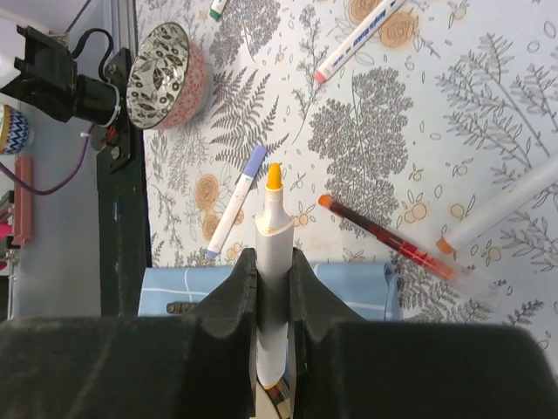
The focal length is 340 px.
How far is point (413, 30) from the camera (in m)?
0.253
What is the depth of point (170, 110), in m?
0.338
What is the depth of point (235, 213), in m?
0.341
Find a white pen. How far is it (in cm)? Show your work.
Pixel: (258, 154)
Edge pixels: (210, 257), (262, 145)
Size in pixels = sqrt((262 - 210)**2 + (257 - 145)**2) = 123 px
True size ~ 12.4 cm
Depth = focal length * true size / size in pixels = 340 * 12.4 / 123 = 34.3 cm
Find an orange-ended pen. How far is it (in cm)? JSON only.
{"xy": [475, 287], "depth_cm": 20.2}
